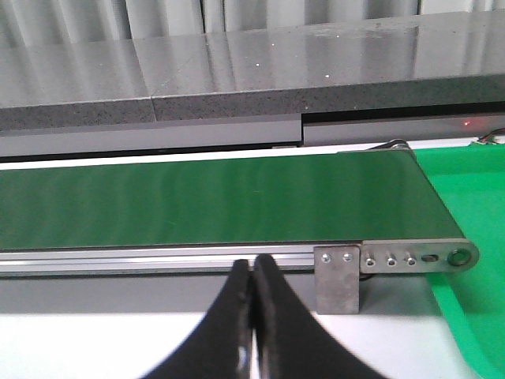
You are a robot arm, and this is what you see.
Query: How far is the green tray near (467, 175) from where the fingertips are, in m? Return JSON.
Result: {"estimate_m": 0.432}
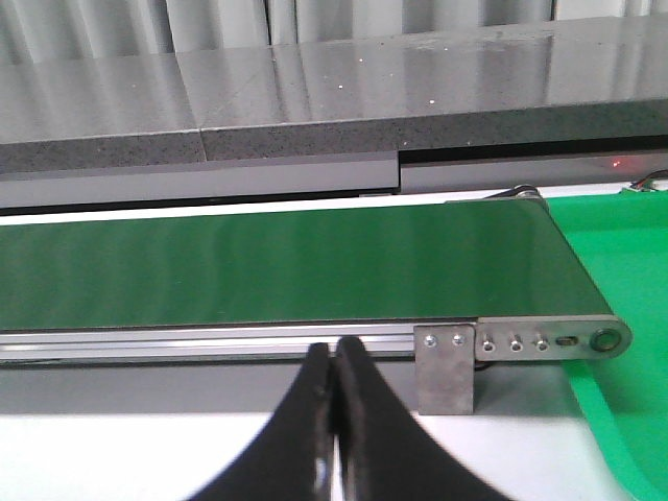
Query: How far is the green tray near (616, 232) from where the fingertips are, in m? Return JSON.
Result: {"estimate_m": 0.433}
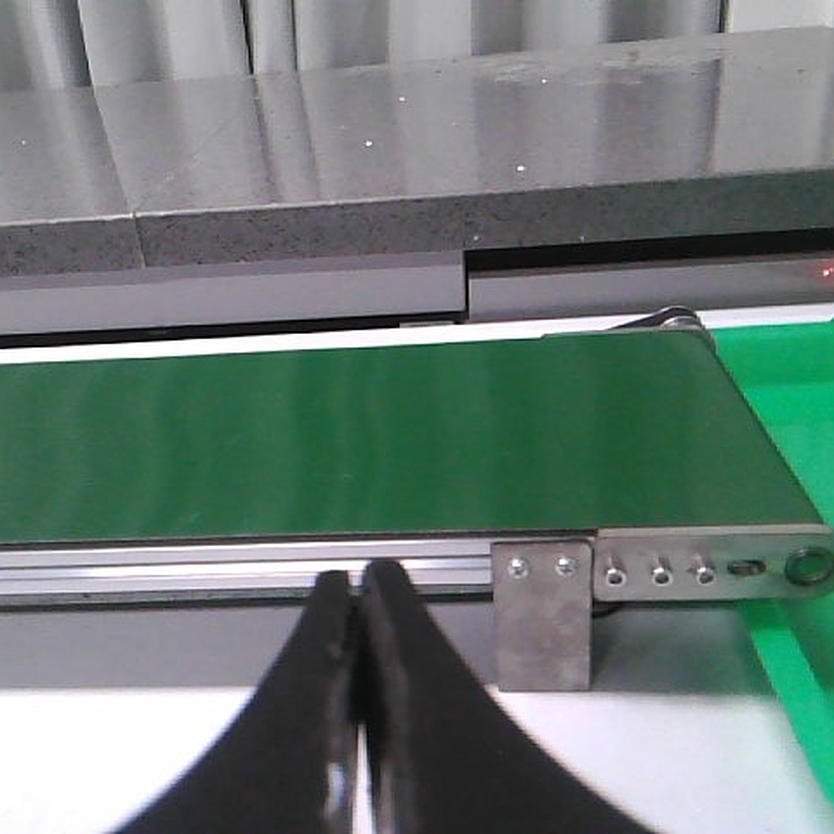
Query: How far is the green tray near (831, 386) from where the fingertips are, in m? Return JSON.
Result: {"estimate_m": 0.432}
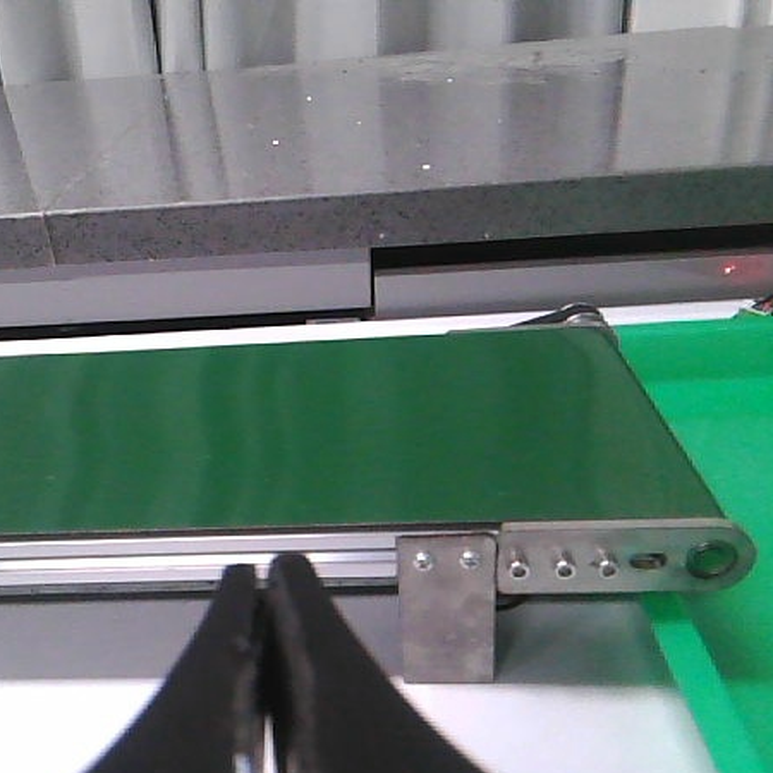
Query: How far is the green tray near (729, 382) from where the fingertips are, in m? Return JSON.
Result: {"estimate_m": 0.433}
